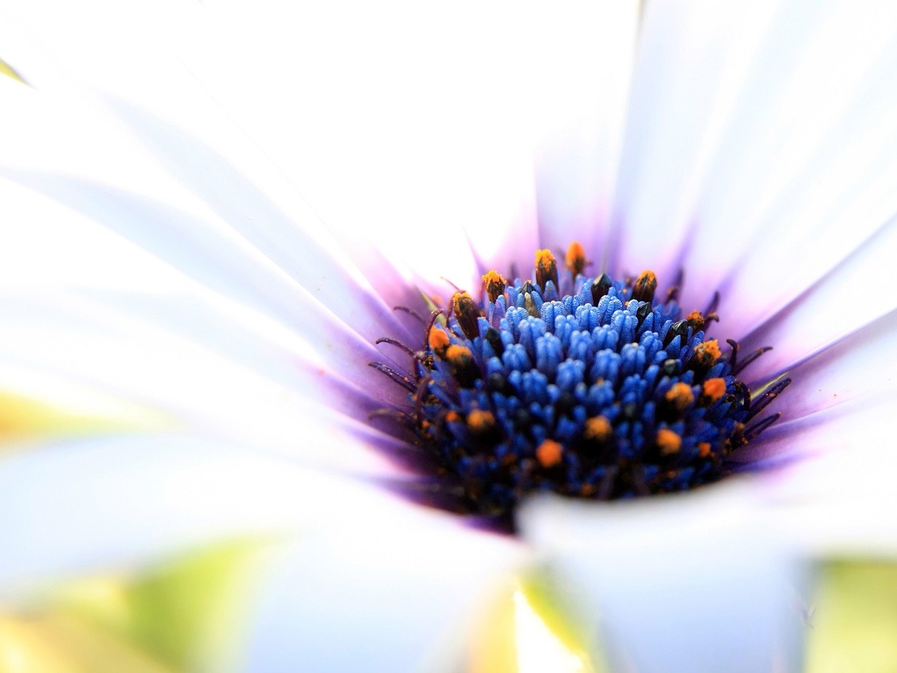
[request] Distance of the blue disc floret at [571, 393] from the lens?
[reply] The depth is 6.4 cm.
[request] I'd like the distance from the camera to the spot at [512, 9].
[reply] The camera is 7.0 cm from the spot at [512, 9].
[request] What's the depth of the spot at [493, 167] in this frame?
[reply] Depth: 7.1 cm.
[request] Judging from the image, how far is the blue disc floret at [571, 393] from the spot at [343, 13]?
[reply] Around 1.8 cm, point to point.
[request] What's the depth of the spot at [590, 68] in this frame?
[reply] The spot at [590, 68] sits about 7.1 cm away.
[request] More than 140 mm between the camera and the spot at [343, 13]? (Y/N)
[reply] N.
